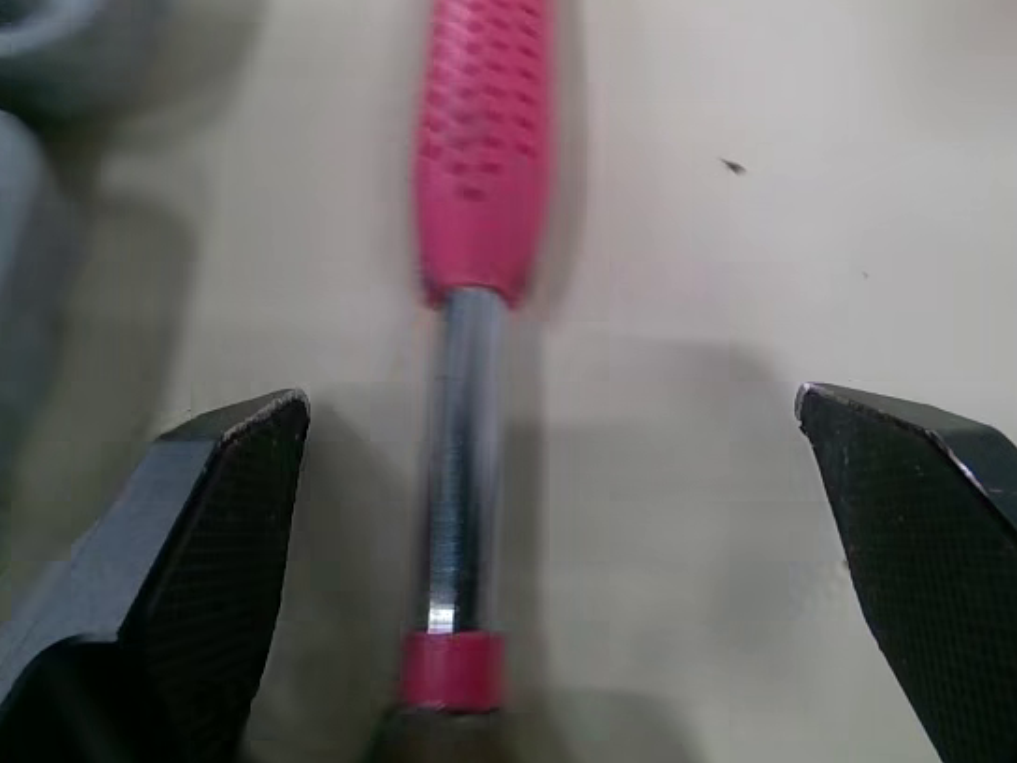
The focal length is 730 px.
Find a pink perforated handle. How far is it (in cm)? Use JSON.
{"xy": [483, 128], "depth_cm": 10.6}
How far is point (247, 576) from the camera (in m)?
0.077
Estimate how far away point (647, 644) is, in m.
0.090
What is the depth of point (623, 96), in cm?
11.9
